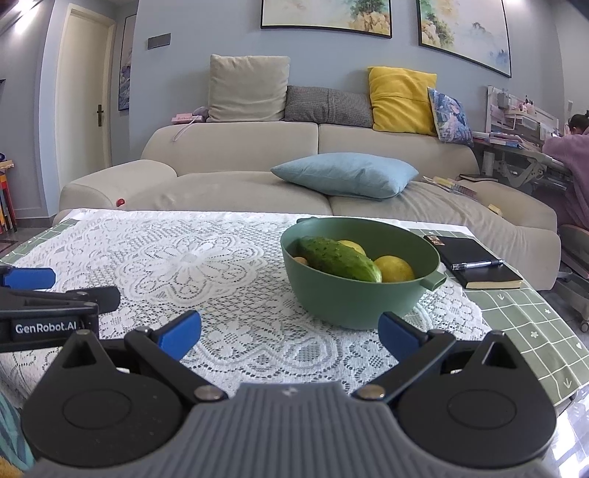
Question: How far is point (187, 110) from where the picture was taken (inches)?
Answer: 57.4 inches

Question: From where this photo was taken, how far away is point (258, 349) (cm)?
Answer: 27.0 centimetres

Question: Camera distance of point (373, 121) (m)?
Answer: 1.343 metres

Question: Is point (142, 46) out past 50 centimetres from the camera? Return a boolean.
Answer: true

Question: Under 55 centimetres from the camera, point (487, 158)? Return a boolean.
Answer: false

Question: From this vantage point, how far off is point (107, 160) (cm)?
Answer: 254.4 centimetres

